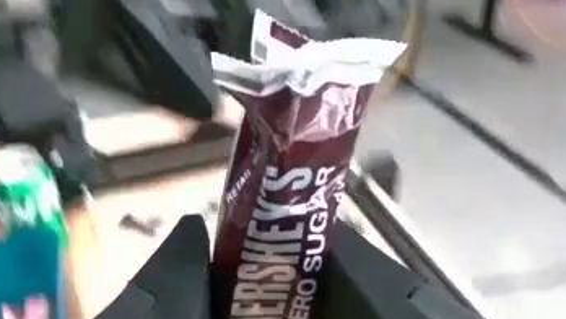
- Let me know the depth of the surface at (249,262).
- 0.084m from the camera.
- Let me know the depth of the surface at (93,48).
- 0.196m from the camera.
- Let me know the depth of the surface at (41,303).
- 0.477m from the camera.
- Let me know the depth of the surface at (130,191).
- 0.669m from the camera.
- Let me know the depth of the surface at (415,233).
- 0.601m from the camera.
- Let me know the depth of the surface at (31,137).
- 0.587m from the camera.
